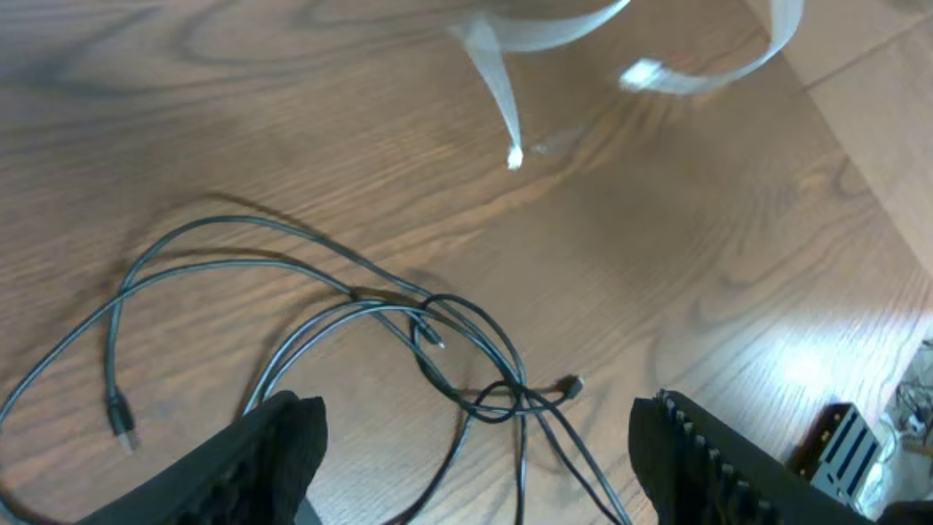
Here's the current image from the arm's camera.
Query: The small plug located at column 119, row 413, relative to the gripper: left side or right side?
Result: left
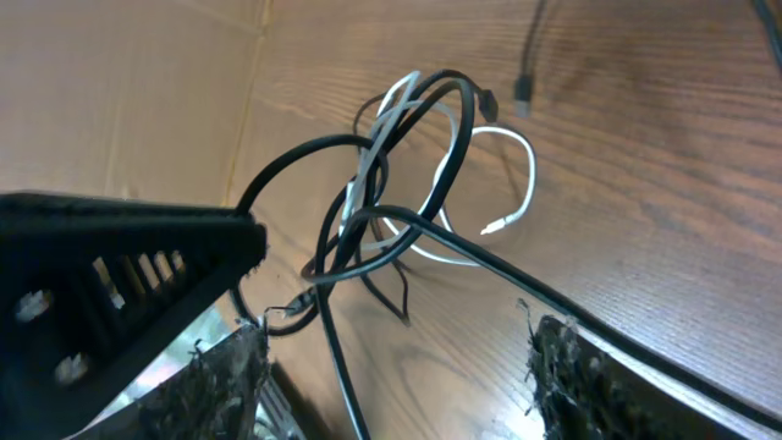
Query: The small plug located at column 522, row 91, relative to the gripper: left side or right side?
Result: right
